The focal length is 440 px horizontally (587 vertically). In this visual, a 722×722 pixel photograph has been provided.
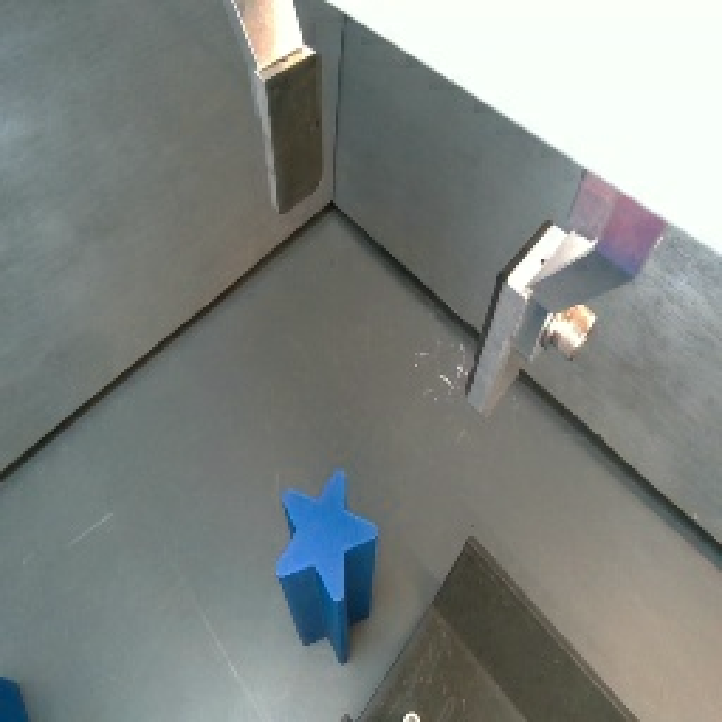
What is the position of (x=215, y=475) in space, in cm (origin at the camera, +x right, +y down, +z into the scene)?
(-9.6, 5.8, 30.9)

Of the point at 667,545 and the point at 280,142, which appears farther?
the point at 667,545

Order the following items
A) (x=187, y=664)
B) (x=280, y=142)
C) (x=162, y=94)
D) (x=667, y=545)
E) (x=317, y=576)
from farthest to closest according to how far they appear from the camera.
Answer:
(x=162, y=94), (x=667, y=545), (x=187, y=664), (x=317, y=576), (x=280, y=142)

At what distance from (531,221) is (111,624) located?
349mm

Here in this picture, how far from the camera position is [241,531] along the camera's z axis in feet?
0.953

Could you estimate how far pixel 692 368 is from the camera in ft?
0.921

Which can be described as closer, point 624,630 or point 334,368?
point 624,630

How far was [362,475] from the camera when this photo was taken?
30.9cm

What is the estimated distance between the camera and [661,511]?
0.969 ft

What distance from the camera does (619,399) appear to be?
303 mm

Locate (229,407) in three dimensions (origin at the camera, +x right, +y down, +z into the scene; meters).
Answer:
(-0.093, 0.025, 0.334)

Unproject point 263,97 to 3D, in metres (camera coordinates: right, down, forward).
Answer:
(-0.025, -0.057, 0.124)

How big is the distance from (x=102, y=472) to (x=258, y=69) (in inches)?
10.53

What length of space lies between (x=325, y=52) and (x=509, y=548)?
0.358 metres

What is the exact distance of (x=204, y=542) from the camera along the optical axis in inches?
11.29

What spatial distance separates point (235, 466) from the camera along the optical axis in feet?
1.023

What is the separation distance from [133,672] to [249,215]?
27.1cm

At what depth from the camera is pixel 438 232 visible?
14.54 inches

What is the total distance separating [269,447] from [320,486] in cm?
4.4

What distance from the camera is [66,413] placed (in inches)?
12.62

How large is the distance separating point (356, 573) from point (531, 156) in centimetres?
25.8

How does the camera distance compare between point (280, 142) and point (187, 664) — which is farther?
point (187, 664)

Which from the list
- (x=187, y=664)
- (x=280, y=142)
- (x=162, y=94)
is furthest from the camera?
(x=162, y=94)
